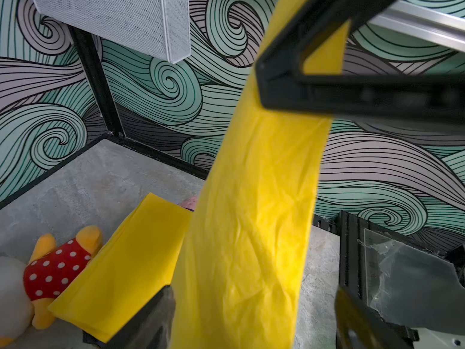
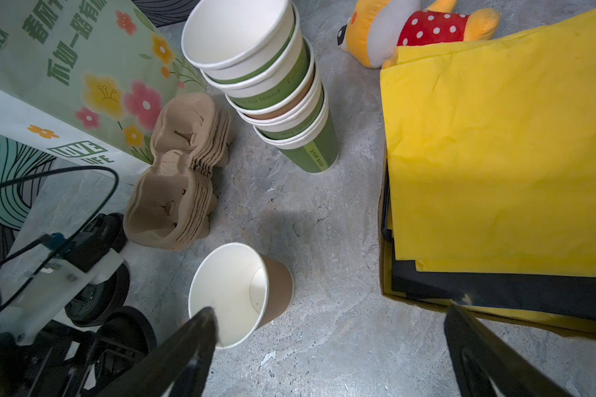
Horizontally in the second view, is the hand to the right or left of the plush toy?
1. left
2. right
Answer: 1
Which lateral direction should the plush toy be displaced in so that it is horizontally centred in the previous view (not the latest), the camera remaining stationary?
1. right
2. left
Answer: 1
